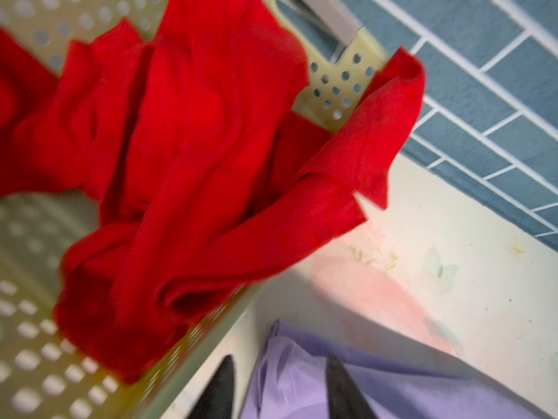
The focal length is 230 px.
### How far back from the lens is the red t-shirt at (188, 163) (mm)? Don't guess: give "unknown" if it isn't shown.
132mm.

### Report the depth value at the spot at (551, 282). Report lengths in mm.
324mm.

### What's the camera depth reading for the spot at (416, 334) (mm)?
224mm.

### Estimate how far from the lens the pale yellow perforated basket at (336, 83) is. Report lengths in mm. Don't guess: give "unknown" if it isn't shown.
226mm.

